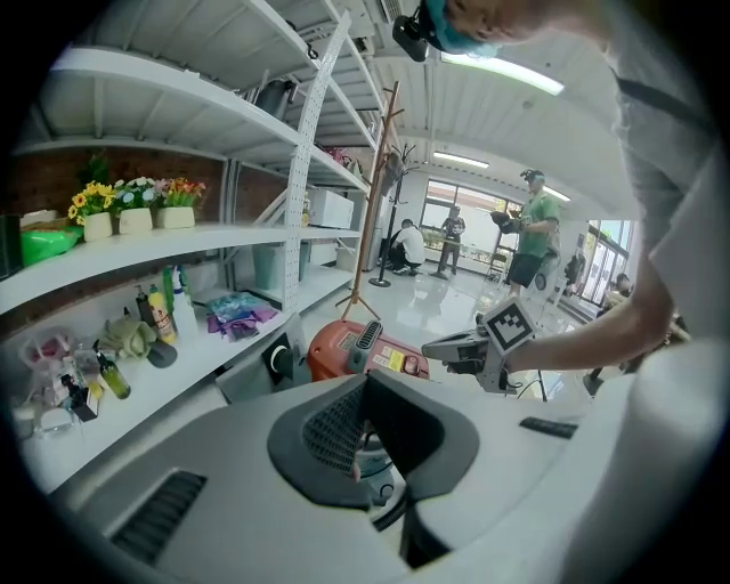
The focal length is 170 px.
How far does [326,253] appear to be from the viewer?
7.725 ft

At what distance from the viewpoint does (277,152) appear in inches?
27.62

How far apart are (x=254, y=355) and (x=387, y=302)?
1.45m

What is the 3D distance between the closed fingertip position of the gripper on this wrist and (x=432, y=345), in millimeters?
217

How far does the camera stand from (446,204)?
443.6 cm

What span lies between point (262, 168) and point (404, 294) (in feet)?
5.93

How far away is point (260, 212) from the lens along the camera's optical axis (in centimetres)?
116.7

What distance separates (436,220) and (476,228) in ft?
4.03

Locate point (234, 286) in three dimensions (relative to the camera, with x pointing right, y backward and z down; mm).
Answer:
(-943, -1044, -39)

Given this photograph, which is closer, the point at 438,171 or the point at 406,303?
the point at 406,303

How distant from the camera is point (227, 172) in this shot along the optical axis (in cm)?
73.7

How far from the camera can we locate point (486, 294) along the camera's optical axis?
2770 millimetres

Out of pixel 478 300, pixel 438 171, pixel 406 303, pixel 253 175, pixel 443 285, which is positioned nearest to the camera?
pixel 253 175

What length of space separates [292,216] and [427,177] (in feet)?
16.43

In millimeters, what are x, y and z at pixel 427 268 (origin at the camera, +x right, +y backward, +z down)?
(1400, -3887, -557)

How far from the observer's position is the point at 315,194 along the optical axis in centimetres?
104.3

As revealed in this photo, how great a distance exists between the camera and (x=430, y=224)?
4730 millimetres

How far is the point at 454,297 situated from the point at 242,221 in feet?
8.18

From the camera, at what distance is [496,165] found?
2959 mm

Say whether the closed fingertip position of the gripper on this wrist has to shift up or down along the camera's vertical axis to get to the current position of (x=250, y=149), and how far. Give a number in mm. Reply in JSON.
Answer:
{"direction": "up", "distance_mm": 789}

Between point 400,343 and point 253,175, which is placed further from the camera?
point 253,175

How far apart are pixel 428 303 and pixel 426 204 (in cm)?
399.8

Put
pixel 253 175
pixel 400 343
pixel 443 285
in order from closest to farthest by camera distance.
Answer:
1. pixel 400 343
2. pixel 253 175
3. pixel 443 285

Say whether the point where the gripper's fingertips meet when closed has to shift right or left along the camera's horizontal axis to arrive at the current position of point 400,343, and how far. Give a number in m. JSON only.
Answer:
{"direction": "right", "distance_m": 0.074}

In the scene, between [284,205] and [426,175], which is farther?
[426,175]

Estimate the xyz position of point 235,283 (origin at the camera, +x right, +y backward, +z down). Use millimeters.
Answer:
(-940, -1052, -64)

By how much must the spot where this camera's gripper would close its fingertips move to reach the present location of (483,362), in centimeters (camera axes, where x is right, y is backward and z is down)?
(18.4, -13.3, 6.3)
